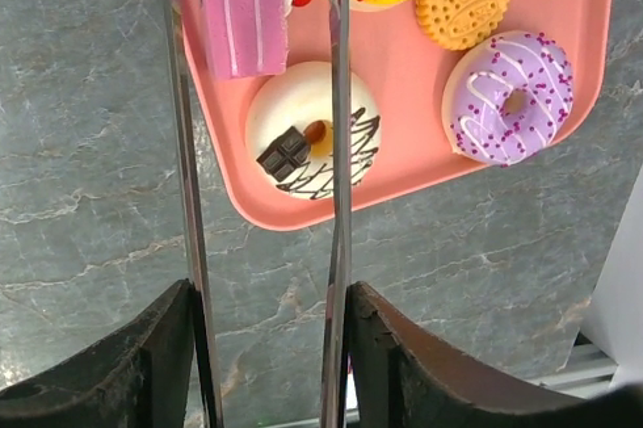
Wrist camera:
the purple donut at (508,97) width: 2.6 inches
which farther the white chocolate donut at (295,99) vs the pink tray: the pink tray
